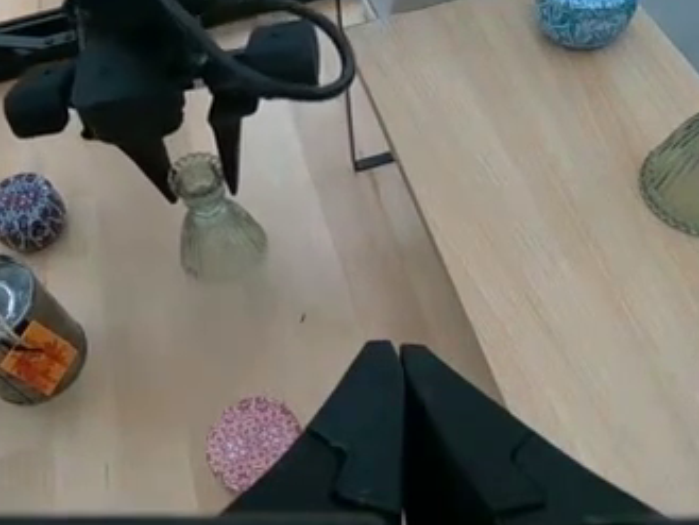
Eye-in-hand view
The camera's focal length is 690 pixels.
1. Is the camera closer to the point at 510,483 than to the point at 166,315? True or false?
true
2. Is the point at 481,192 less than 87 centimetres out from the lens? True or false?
true
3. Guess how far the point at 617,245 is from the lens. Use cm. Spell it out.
thirty-seven centimetres
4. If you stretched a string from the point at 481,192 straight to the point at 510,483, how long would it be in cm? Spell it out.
thirty-four centimetres
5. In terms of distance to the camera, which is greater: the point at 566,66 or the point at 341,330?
the point at 341,330
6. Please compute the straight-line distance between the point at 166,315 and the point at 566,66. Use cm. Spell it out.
thirty-four centimetres
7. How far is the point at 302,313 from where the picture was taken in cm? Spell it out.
fifty-three centimetres
